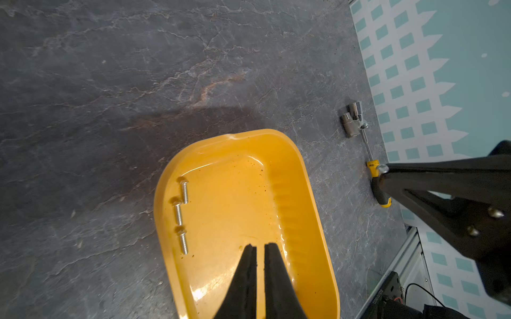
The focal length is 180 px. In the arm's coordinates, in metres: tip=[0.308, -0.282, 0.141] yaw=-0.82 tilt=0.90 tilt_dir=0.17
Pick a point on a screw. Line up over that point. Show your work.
Screw: at (181, 233)
Where the gripper would land: (192, 228)
Offset right in the picture ≈ -0.011 m
Offset up in the picture ≈ -0.002 m
Picture right, in the arm's axes = (cos(yaw), sin(yaw)) = (cos(-0.82), sin(-0.82)) = (0.682, -0.731)
Picture up, in the arm's axes = (-sin(yaw), cos(yaw)) = (0.731, 0.682)
Move = offset right * picture right + offset up * picture up = -0.011 * (0.682, -0.731) + (-0.002) * (0.731, 0.682) = (-0.009, 0.007) m
New position = tip + move = (0.308, -0.282) + (-0.009, 0.007) = (0.299, -0.275) m
Distance to move = sqrt((-0.009)^2 + 0.007^2) = 0.011 m
Lined up to begin with (within 0.02 m)? 0.011 < 0.02, so yes
